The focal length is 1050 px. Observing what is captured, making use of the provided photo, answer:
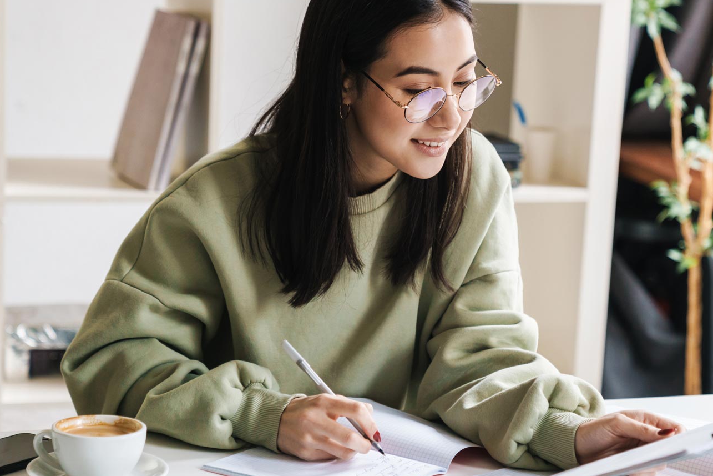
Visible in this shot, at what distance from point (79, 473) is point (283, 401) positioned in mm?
256

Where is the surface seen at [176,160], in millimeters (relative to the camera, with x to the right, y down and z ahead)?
(-406, -174, 2398)

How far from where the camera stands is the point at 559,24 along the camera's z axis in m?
2.54

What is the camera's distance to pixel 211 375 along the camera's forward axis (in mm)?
1214

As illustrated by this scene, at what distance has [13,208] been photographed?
10.0 ft

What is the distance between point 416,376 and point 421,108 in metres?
0.44

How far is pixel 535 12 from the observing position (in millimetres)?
2623

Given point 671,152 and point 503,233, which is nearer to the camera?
point 503,233

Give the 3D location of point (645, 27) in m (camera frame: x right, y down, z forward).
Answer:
(0.87, -0.63, 3.13)

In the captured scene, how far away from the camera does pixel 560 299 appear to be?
251 cm

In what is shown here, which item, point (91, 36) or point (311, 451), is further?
point (91, 36)

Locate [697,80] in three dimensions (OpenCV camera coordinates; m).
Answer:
(1.07, -0.49, 3.26)

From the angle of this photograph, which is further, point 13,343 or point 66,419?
point 13,343

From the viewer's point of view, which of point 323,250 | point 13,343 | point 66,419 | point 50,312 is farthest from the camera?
point 50,312

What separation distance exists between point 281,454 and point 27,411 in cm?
228

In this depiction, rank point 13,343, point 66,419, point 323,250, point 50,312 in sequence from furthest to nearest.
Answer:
point 50,312
point 13,343
point 323,250
point 66,419

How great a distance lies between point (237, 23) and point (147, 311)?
1903 millimetres

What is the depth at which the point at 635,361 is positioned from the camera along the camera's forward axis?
308 cm

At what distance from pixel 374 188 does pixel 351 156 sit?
71mm

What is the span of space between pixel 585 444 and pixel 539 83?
161 centimetres

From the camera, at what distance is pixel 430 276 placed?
147cm

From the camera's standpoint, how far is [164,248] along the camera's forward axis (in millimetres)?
1342

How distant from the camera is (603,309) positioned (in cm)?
248
